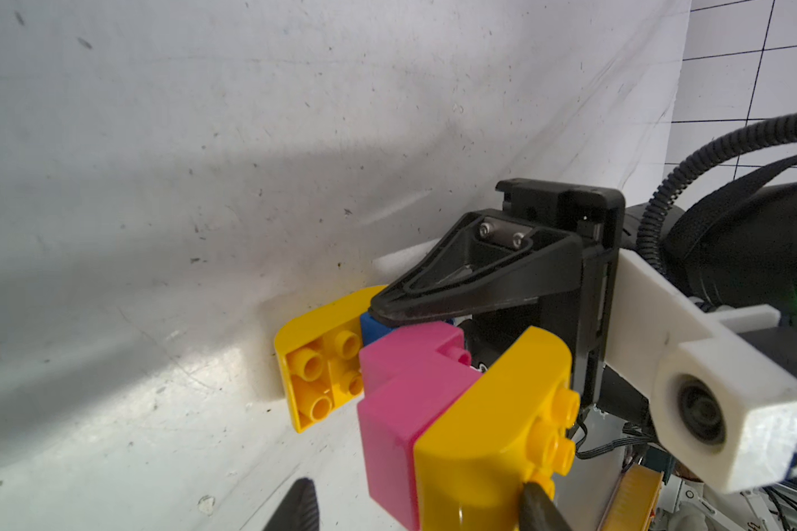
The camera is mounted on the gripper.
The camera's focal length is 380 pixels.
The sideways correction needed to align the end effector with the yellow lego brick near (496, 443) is 0.016 metres right.
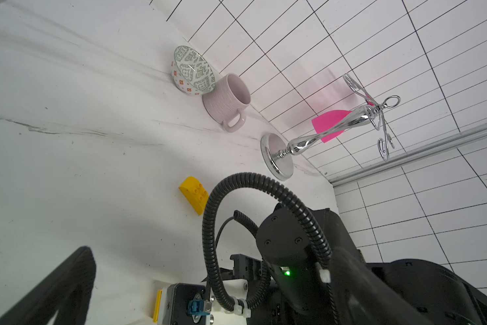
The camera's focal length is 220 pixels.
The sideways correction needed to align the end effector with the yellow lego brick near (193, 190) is 0.036 metres left.
